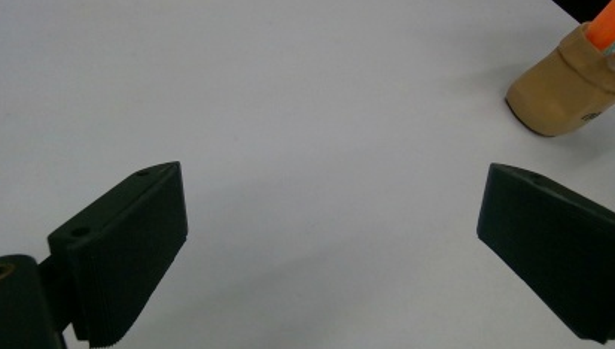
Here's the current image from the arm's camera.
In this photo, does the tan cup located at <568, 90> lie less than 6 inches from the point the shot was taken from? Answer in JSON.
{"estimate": false}
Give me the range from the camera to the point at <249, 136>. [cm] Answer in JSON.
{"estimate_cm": 21.9}
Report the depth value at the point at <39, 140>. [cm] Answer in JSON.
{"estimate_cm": 18.0}
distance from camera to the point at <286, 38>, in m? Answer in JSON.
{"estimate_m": 0.284}
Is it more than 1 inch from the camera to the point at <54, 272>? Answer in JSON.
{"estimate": true}
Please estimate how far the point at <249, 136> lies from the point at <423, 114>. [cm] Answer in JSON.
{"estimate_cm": 15.3}
